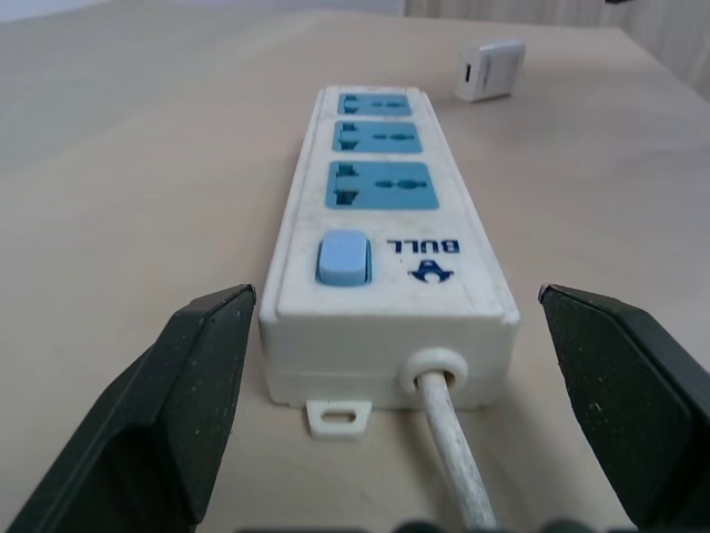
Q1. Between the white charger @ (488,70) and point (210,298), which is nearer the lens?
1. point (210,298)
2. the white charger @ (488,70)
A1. 1. point (210,298)

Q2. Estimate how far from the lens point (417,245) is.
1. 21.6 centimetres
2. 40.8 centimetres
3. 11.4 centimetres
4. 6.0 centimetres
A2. 3. 11.4 centimetres

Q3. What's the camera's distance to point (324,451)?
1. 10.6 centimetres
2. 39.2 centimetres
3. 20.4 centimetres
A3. 1. 10.6 centimetres

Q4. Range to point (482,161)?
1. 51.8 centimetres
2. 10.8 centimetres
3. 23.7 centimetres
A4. 3. 23.7 centimetres

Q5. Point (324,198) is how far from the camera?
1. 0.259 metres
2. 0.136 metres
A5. 2. 0.136 metres

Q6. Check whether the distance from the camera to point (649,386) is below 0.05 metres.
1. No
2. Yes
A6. 1. No

